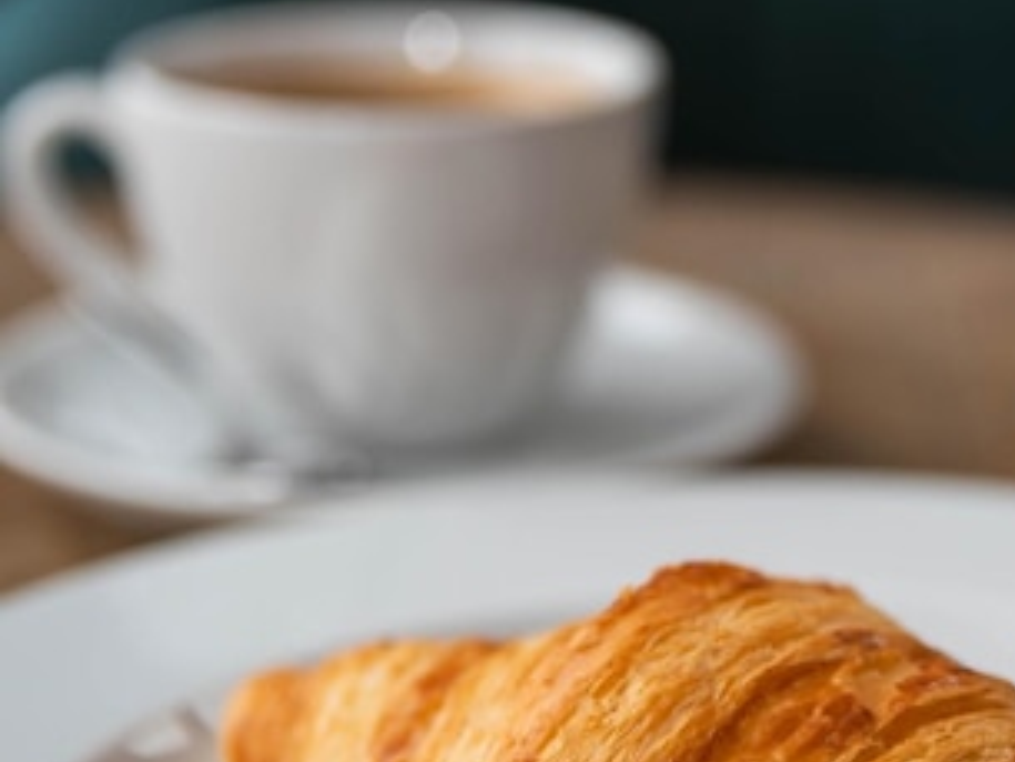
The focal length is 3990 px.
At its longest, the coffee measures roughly 7.5 cm.
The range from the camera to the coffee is 70.4 cm.
